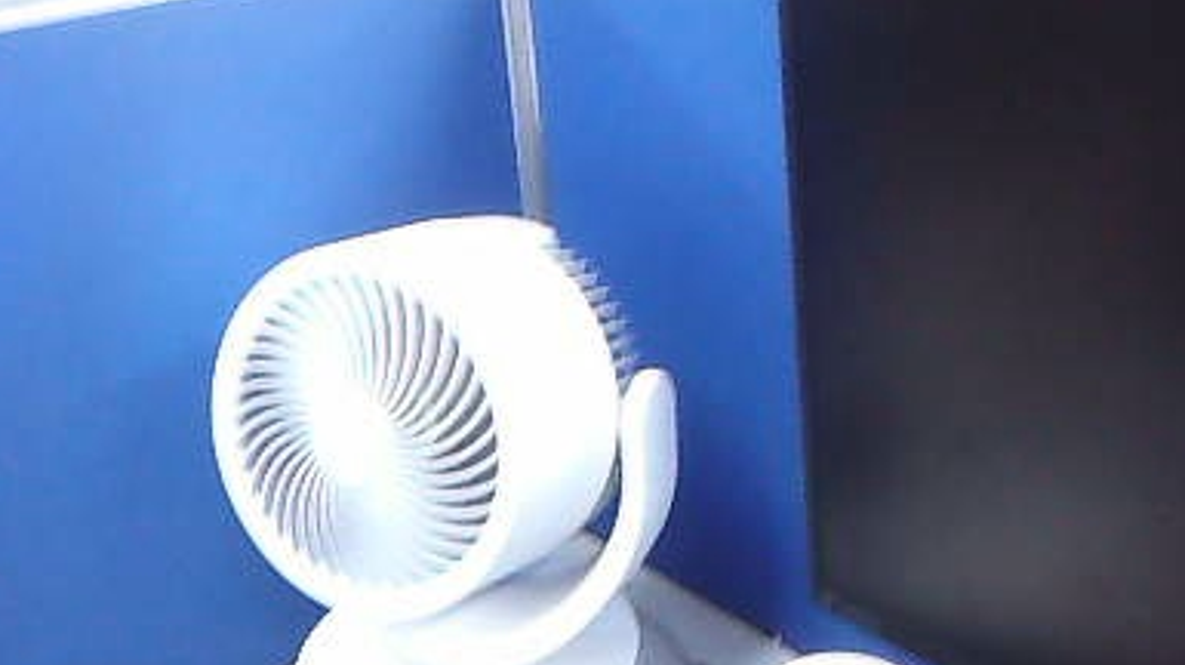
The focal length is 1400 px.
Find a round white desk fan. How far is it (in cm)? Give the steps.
Pixel: (432, 407)
Opposite edges: (223, 473), (676, 467)
Apparent size = sqrt((676 - 223)^2 + (473 - 467)^2) = 453 px
Real size: about 23.6 cm
Depth = focal length * real size / apparent size = 1400 * 23.6 / 453 = 72.9 cm
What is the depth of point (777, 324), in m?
0.724
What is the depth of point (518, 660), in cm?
73.3
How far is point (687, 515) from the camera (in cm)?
84.1
